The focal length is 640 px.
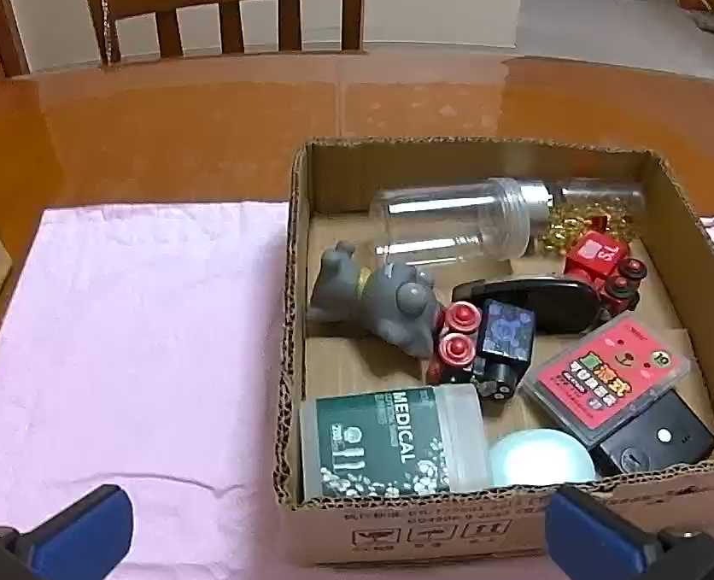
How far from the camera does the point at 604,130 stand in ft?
1.82

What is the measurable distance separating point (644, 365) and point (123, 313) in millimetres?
318

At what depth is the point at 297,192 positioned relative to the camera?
358 millimetres

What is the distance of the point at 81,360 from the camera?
36.5 centimetres

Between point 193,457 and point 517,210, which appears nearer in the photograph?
point 193,457

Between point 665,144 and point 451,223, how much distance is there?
30.7cm

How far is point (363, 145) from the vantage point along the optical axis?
0.40 meters

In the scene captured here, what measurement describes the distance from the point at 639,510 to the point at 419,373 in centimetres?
13.9

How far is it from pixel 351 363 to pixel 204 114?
0.32 m

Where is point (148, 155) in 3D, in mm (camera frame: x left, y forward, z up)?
(174, 507, 115)

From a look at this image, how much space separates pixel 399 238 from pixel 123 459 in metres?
0.21

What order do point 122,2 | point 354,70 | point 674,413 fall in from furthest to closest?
point 122,2, point 354,70, point 674,413

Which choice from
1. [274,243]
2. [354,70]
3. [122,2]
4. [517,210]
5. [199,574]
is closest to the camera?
[199,574]

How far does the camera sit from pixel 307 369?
34.3 centimetres

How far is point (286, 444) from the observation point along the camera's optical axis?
9.76 inches

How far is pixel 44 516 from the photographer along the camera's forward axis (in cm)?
29.4

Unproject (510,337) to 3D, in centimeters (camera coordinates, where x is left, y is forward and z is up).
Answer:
(-8.0, 32.6, -2.4)

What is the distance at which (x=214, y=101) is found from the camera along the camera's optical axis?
1.860 ft

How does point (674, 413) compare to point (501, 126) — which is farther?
point (501, 126)

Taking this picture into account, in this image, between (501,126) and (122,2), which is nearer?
(501,126)

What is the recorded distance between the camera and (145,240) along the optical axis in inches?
17.13

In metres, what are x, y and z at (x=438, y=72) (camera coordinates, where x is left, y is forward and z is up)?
(-0.082, 0.611, 0.220)

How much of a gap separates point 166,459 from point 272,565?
0.272ft
